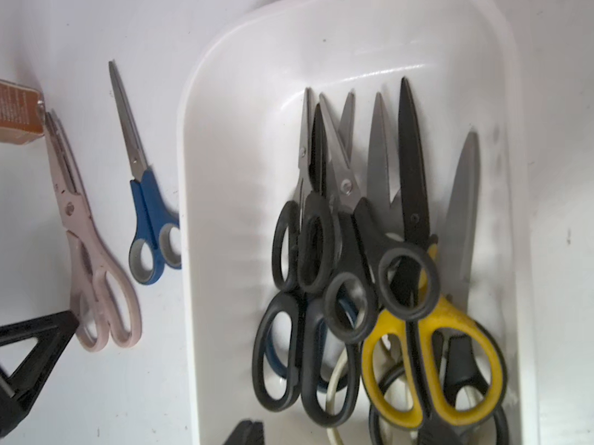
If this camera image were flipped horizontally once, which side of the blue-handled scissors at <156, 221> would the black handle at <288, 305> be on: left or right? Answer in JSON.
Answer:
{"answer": "left"}
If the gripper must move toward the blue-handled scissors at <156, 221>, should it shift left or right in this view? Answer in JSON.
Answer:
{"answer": "left"}
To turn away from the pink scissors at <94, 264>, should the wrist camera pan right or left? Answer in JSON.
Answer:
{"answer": "right"}
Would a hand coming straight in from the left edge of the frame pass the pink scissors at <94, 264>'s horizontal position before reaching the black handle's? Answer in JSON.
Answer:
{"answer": "yes"}
